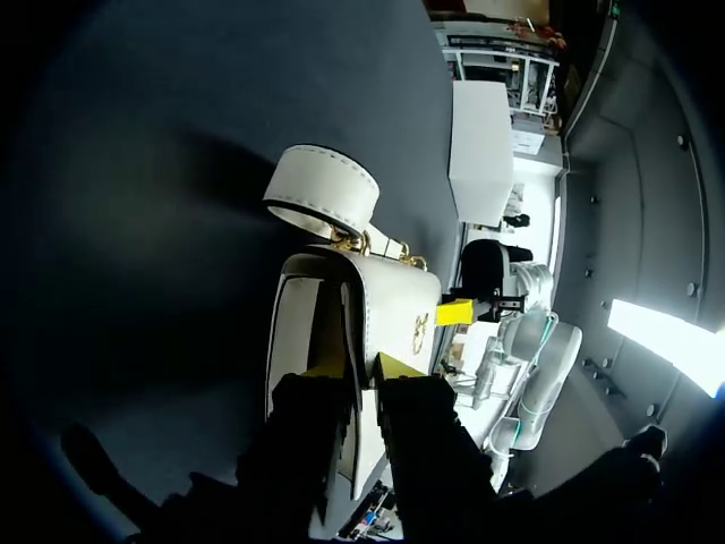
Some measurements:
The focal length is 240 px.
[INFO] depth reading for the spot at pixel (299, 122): 10.3cm
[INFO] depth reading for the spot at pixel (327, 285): 11.0cm
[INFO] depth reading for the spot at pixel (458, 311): 25.7cm
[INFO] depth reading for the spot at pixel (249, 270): 9.8cm
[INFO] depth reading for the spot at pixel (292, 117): 9.8cm
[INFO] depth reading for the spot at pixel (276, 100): 8.6cm
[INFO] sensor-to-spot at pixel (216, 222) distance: 7.9cm
